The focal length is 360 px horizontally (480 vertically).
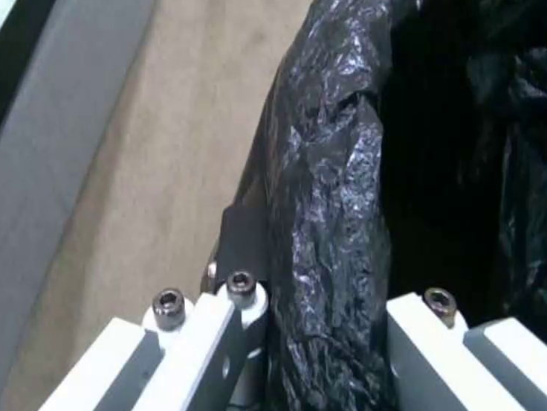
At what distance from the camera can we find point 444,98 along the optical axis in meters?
0.187

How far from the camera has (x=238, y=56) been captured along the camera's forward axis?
67.2 cm

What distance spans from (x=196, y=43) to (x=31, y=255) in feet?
1.342

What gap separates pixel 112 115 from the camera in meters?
0.639

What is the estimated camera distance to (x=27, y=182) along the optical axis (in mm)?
453

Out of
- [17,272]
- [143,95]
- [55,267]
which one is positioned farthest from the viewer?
[143,95]

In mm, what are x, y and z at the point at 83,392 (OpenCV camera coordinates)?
(-40, 29, 74)

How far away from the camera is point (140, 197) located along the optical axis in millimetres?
565

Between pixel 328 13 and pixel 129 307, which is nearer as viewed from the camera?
pixel 328 13

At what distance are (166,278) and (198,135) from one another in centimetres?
19.4

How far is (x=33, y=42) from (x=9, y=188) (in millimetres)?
144

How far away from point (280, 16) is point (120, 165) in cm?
37.1

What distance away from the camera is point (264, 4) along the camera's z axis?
72.7cm

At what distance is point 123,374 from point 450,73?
0.173 meters

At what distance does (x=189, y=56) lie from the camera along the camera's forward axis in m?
0.686

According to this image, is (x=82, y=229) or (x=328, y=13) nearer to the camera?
(x=328, y=13)

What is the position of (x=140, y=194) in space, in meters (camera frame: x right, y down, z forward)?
(-0.213, -0.013, 0.568)

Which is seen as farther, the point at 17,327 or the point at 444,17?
the point at 17,327

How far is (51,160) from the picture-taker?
1.622ft

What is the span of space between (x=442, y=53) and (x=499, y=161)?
0.055 metres

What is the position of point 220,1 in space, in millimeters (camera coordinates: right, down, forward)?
(-113, -321, 746)

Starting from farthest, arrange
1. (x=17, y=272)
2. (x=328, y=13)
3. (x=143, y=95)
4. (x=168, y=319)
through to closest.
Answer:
(x=143, y=95) → (x=17, y=272) → (x=328, y=13) → (x=168, y=319)

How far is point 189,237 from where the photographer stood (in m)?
0.531
